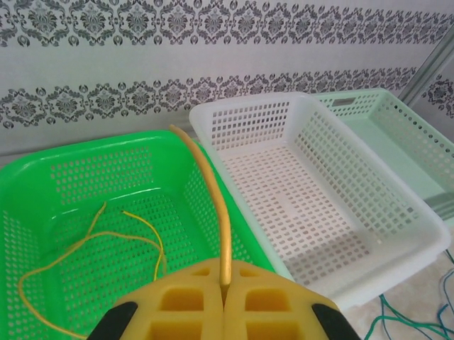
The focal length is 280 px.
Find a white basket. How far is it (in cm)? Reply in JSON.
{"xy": [350, 231], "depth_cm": 46.6}
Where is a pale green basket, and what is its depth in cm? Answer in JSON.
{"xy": [415, 150], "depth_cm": 62.5}
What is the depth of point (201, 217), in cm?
40.7
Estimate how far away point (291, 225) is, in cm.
45.3
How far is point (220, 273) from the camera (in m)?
0.075
